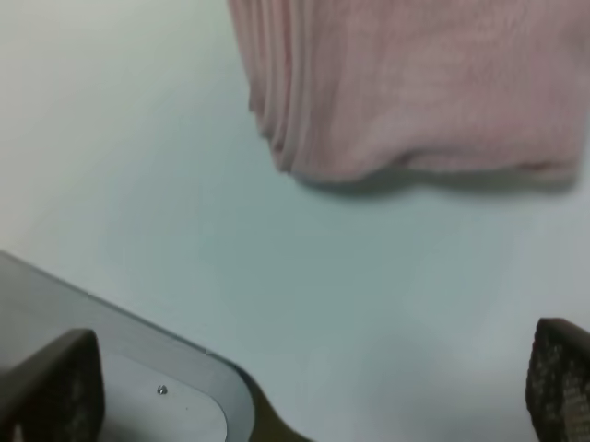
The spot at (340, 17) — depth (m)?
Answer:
The depth is 0.261 meters.
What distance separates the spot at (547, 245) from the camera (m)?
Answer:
0.330 meters.
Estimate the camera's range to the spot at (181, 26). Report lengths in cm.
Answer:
Looks like 30.9 centimeters.
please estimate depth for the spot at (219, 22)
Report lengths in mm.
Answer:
308 millimeters or so.
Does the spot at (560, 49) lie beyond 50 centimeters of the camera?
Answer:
No.
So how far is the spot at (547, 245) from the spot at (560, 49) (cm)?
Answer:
roughly 12.4 centimeters
